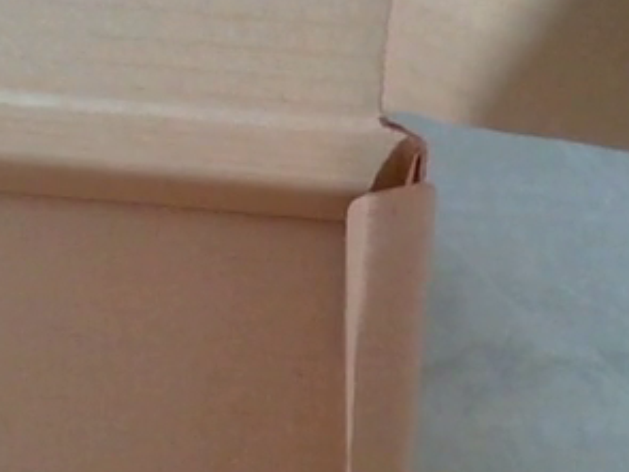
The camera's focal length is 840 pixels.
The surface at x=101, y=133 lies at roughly 11.7 centimetres from the camera.
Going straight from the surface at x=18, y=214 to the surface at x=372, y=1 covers 5.7 centimetres.
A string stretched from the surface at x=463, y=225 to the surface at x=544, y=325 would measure 1.8 centimetres.
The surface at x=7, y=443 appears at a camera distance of 11.4 centimetres.
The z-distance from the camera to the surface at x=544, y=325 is 11.6 centimetres.
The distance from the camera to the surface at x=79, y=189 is 11.6 centimetres.
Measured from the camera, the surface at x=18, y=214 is 11.7 centimetres away.
